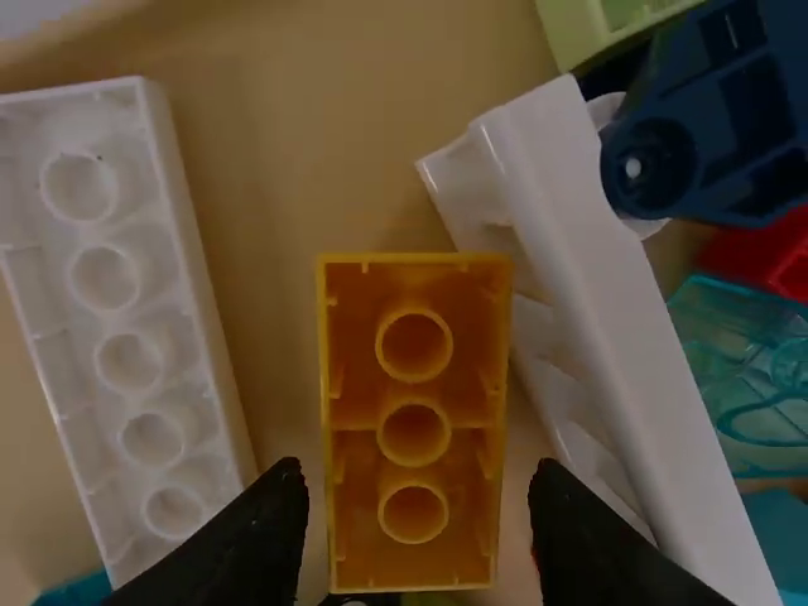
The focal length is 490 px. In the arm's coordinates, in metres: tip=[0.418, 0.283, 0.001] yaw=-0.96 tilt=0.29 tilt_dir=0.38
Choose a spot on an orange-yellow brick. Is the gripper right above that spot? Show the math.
Orange-yellow brick: pixel (414, 436)
Going straight down, the gripper lands at: (417, 486)
Gap right in the picture: about -0.001 m
Gap up in the picture: about 0.013 m
Picture right, in the arm's axes = (cos(yaw), sin(yaw)) = (cos(-0.96), sin(-0.96)) = (0.574, -0.819)
Picture up, in the arm's axes = (-sin(yaw), cos(yaw)) = (0.819, 0.574)
Move = gap right * picture right + gap up * picture up = -0.001 * (0.574, -0.819) + 0.013 * (0.819, 0.574) = (0.010, 0.008) m
Goal = tip + move = (0.418, 0.283) + (0.010, 0.008) = (0.428, 0.291) m
Length of the move = sqrt(0.010^2 + 0.008^2) = 0.013 m
Lined up (within 0.02 m)? 0.013 < 0.02, so yes
